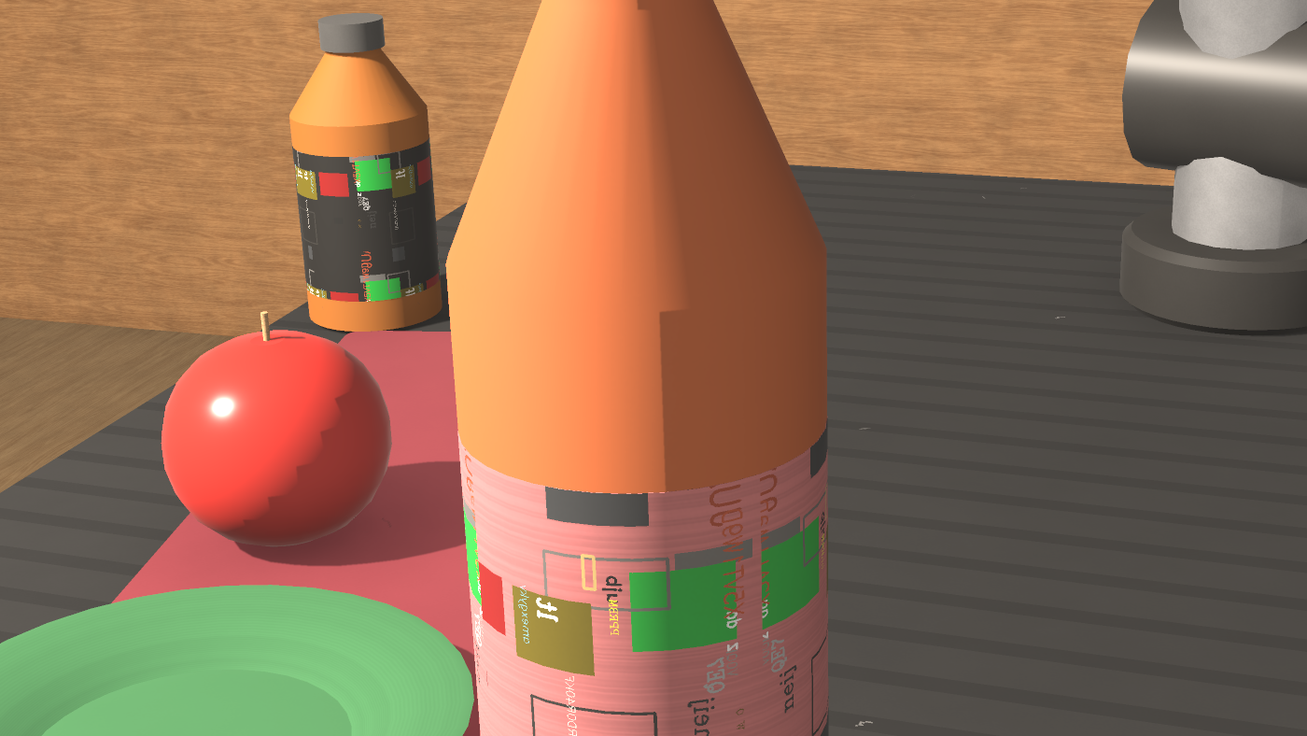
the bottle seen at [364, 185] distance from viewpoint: 0.894 m
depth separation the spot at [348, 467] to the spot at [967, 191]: 0.453 m
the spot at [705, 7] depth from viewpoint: 0.363 m
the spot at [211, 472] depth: 0.660 m
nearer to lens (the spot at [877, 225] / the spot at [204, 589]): the spot at [204, 589]
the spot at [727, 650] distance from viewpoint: 0.379 m
